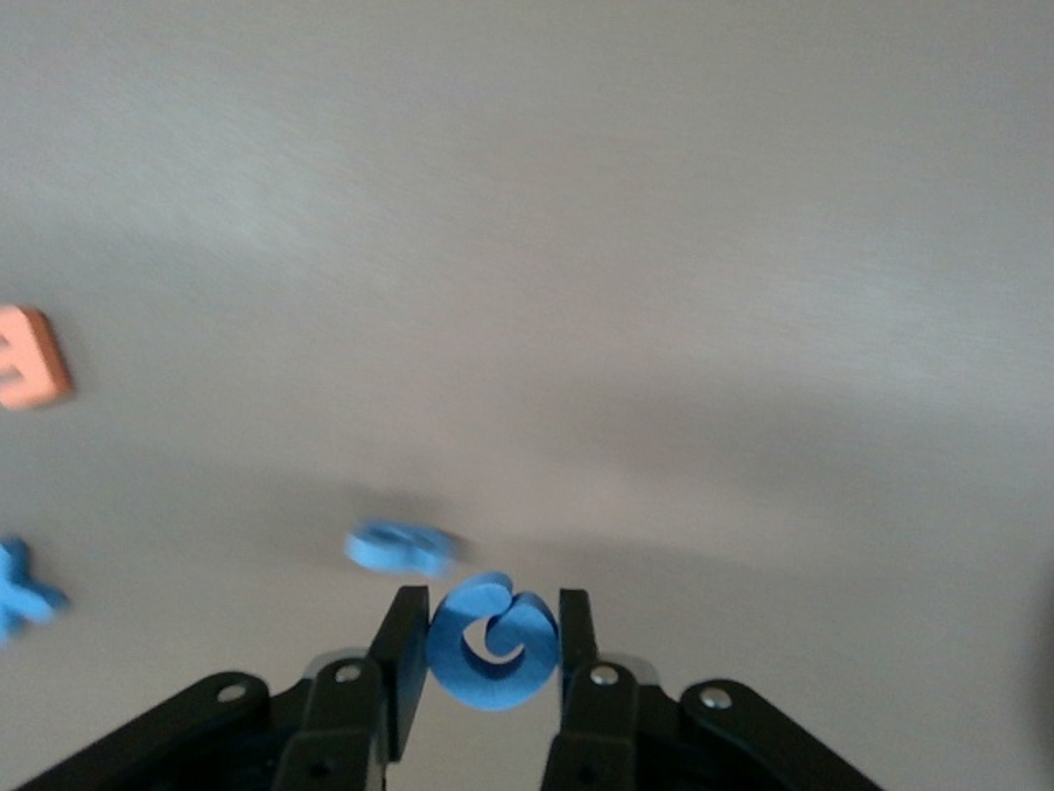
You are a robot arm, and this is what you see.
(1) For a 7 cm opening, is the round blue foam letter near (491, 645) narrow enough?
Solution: Yes
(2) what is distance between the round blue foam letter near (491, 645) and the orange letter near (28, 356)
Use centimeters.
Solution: ~18.2 cm
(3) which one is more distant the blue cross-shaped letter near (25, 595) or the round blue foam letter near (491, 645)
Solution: The blue cross-shaped letter
